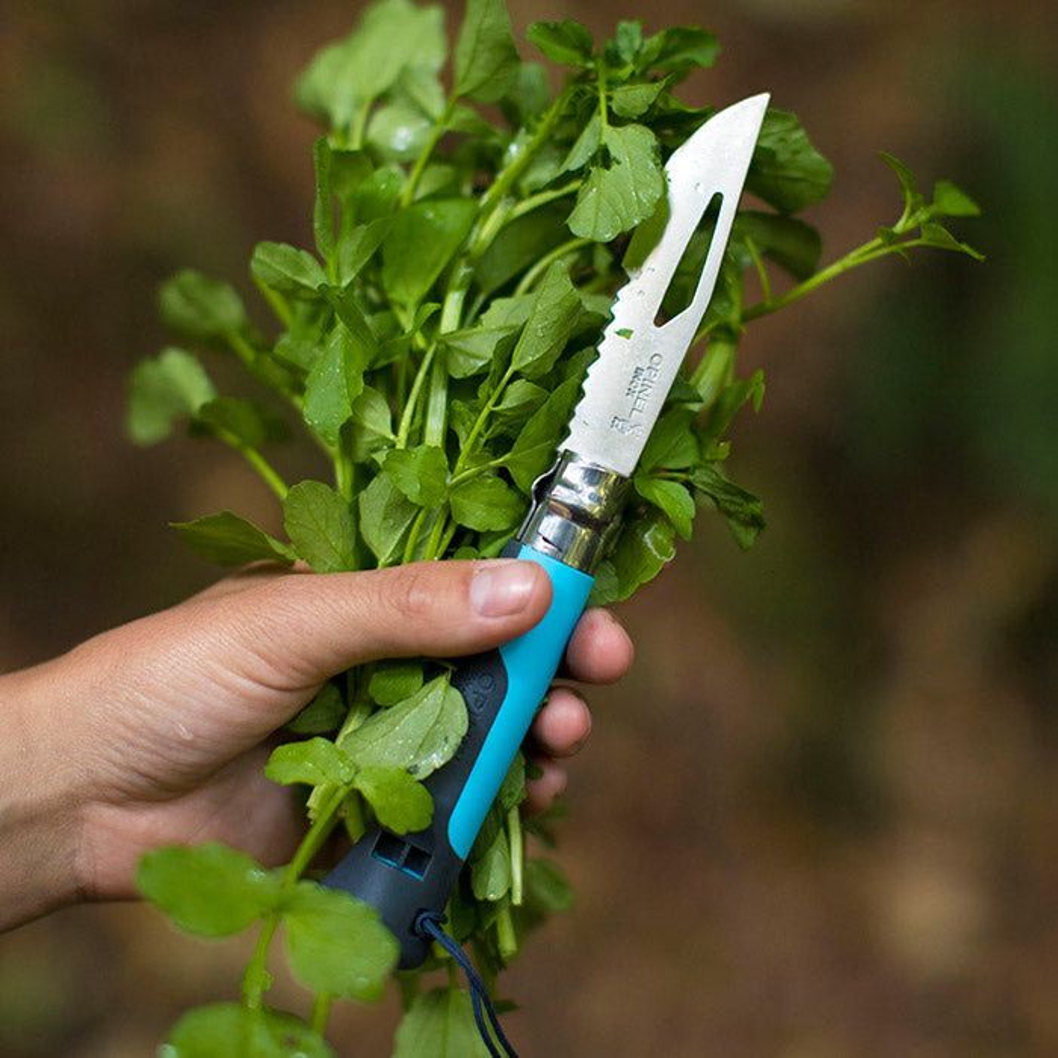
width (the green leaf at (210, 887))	0.018 m
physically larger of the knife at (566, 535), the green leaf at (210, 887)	The knife
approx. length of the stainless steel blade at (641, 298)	0.082 m
